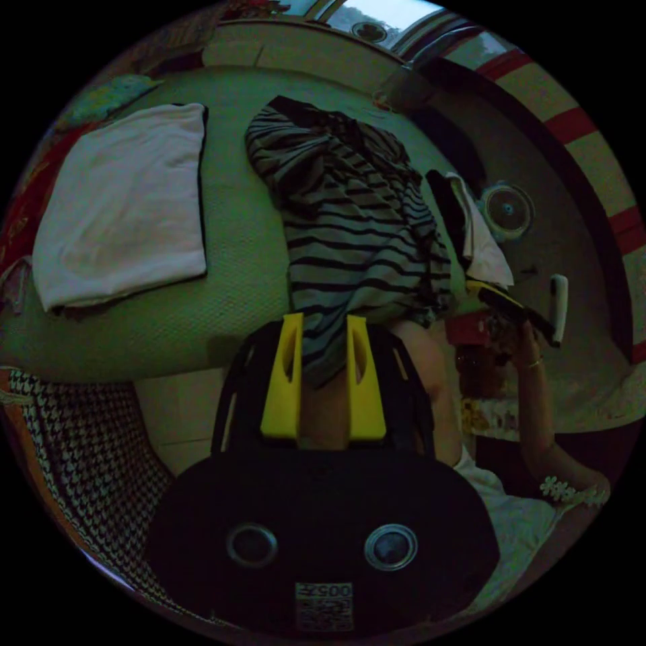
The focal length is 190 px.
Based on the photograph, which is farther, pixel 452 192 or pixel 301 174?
pixel 452 192

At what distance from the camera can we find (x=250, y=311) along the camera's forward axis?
0.273 metres

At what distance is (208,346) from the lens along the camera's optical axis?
26.5cm

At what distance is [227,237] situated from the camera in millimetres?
262

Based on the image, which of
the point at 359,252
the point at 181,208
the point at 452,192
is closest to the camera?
the point at 181,208

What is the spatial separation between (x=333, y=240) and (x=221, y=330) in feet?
0.799

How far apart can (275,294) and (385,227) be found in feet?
0.926

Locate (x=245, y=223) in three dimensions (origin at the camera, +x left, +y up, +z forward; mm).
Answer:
(136, 180, 274)

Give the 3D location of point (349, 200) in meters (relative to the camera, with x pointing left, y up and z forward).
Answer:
(-0.049, 0.270, 0.343)

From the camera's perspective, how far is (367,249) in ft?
1.115

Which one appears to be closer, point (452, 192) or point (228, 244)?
point (228, 244)

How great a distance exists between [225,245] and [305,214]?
0.152 meters

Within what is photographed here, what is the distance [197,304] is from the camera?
0.245m

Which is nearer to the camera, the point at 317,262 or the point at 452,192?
the point at 317,262

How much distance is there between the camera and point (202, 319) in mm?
250

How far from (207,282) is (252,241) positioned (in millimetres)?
97

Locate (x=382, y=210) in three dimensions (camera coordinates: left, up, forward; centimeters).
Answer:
(-12.9, 27.5, 37.6)

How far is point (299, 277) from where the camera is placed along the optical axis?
295mm

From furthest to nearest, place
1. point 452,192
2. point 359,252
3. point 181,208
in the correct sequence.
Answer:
point 452,192 → point 359,252 → point 181,208

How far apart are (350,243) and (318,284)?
0.350 ft

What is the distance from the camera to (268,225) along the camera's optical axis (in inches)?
11.34

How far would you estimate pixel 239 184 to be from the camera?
271mm

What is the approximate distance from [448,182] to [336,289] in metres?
0.675
